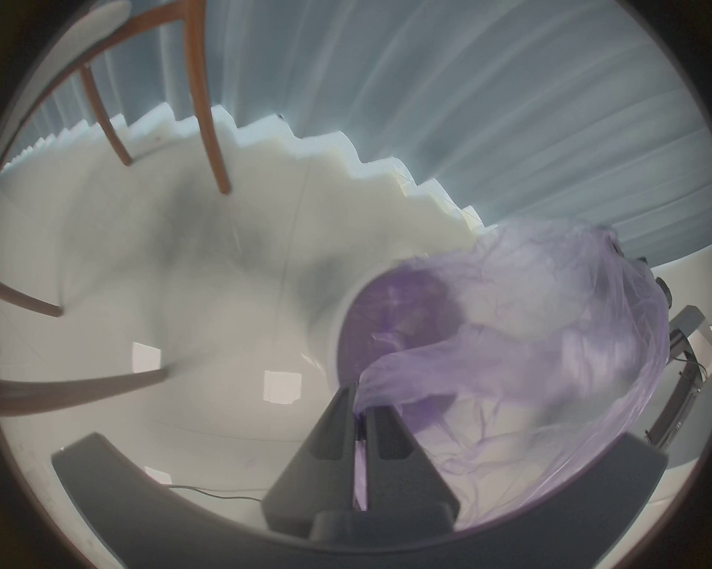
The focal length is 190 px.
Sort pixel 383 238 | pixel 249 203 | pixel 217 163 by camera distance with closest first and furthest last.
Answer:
1. pixel 217 163
2. pixel 249 203
3. pixel 383 238

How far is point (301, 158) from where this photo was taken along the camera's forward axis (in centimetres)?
47.2

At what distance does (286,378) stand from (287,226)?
1.116 ft

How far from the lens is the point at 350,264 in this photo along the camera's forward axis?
0.47 metres

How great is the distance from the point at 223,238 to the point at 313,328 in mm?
283

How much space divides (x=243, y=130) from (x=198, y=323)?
532mm

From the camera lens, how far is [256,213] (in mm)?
401

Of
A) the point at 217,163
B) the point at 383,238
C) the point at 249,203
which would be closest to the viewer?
the point at 217,163

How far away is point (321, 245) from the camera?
1.480 feet

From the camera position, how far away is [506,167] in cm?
44.9

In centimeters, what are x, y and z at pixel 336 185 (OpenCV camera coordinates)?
(-5.6, -28.0, 50.0)

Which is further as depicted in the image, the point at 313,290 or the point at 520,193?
the point at 520,193

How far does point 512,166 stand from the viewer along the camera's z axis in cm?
43.2

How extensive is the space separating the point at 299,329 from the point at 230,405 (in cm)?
21.9

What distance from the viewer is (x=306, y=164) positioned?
47.5 cm

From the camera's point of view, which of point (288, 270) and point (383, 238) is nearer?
point (288, 270)

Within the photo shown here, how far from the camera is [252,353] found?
35.1 centimetres

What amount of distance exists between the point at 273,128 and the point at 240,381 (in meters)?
0.68

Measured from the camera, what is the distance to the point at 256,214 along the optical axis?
0.40m

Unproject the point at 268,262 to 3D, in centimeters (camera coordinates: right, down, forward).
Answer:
(-19.2, -5.0, 39.6)

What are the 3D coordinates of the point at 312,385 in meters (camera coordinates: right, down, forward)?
(-0.097, 0.219, 0.384)

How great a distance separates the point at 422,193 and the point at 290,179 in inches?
18.07

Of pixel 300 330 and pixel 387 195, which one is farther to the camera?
pixel 387 195
